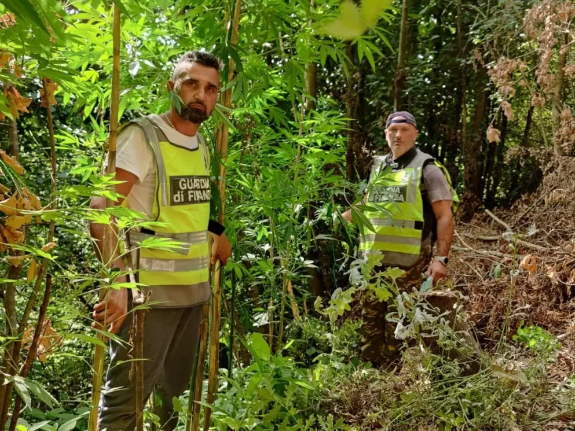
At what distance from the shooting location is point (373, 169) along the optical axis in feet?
10.0

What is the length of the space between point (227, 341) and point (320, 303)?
1.81ft

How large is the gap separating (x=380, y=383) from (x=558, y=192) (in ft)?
9.30

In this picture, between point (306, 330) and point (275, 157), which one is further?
point (306, 330)

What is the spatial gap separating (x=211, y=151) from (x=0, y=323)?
2044mm

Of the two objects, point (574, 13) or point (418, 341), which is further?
point (574, 13)

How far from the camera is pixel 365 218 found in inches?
78.0

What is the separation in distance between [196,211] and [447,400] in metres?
1.25

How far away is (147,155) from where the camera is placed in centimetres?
184

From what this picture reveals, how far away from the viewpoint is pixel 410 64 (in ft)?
20.7

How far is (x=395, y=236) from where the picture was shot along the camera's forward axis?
330 cm

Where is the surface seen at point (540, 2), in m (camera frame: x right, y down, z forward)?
(2.09, -1.76, 4.17)

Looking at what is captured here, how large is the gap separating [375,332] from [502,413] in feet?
4.76

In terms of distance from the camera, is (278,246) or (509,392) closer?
(509,392)

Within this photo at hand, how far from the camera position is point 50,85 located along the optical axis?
105cm

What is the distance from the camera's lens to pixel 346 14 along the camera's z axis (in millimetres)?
460

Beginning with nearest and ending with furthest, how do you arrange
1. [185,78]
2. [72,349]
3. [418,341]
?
[185,78], [418,341], [72,349]

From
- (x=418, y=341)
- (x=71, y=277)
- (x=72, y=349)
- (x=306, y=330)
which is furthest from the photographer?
(x=72, y=349)

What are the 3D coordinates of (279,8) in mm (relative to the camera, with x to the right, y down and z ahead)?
(-27, -685, 1670)

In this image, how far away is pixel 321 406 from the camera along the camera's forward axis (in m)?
2.35

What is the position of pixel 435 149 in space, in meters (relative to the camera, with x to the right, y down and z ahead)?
(1.98, -0.88, 6.75)

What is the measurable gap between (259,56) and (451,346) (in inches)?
57.1

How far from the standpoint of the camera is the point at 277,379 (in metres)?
2.00
